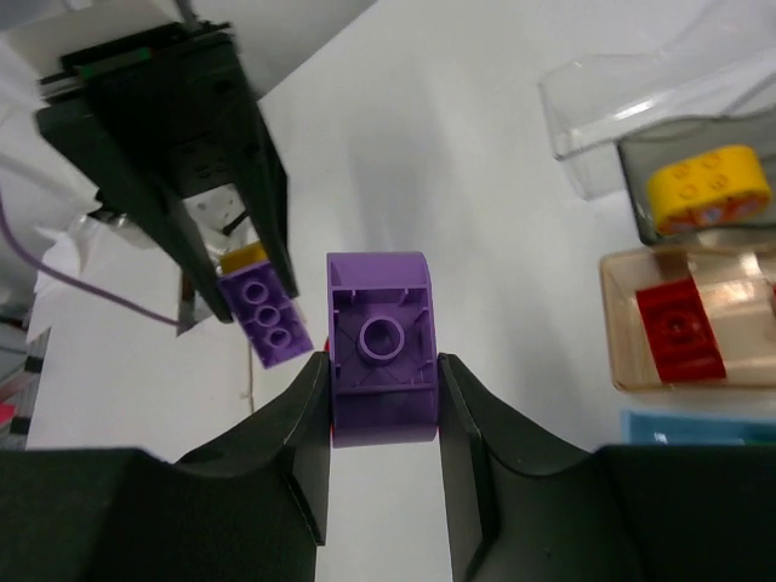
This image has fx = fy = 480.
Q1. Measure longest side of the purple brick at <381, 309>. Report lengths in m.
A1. 0.054m.

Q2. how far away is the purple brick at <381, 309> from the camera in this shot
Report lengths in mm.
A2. 140mm.

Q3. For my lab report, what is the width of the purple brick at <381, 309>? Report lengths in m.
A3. 0.030m.

